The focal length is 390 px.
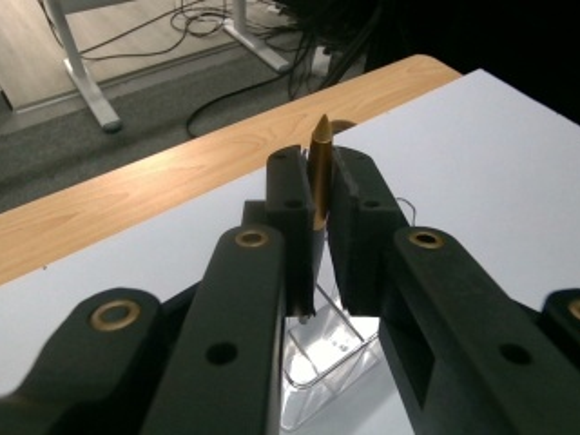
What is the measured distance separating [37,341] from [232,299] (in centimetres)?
28.8

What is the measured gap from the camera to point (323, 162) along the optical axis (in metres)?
0.113

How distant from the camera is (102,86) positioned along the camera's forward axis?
61.70 inches

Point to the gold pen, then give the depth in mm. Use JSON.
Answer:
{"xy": [319, 167], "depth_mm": 113}

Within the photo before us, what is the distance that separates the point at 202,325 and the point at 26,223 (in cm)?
39.4

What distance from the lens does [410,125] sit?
1.538ft

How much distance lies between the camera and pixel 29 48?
1.708m

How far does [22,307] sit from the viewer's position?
0.297 metres

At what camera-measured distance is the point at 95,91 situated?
4.806 feet

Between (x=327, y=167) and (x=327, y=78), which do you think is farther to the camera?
(x=327, y=78)

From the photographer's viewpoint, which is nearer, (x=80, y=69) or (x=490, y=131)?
(x=490, y=131)

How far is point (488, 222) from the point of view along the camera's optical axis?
1.246 feet

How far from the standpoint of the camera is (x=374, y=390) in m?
0.274

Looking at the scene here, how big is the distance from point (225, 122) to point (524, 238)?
1.255m

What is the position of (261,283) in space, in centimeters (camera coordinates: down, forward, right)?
(1.1, 6.7, -0.5)

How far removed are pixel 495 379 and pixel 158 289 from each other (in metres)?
0.299

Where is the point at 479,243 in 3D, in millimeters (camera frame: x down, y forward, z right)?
(24, 363, 176)

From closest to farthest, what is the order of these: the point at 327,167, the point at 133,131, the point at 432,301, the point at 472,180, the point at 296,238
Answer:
1. the point at 432,301
2. the point at 296,238
3. the point at 327,167
4. the point at 472,180
5. the point at 133,131
